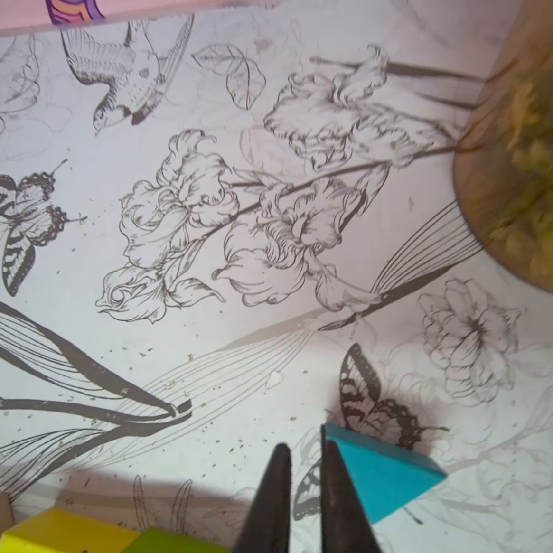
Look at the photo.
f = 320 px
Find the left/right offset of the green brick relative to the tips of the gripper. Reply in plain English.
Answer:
My estimate is 2.8 inches left.
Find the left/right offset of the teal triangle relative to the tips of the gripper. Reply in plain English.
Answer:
My estimate is 1.6 inches right.
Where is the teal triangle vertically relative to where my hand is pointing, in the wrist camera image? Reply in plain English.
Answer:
2.1 inches down.
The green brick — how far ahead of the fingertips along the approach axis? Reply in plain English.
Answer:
0.8 inches forward.
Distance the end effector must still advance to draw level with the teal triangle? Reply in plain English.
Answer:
Approx. 1.3 inches.
